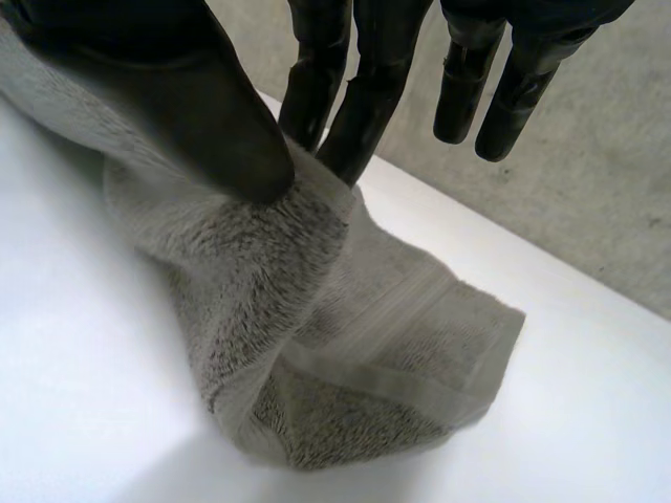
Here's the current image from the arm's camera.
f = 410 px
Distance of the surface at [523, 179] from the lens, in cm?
62.1 centimeters
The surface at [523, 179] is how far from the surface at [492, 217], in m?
0.074 meters
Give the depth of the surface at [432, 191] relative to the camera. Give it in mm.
685 millimeters
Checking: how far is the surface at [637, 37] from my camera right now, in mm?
512 millimeters
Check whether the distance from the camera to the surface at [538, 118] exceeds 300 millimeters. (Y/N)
Y
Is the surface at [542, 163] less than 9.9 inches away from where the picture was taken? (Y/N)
N
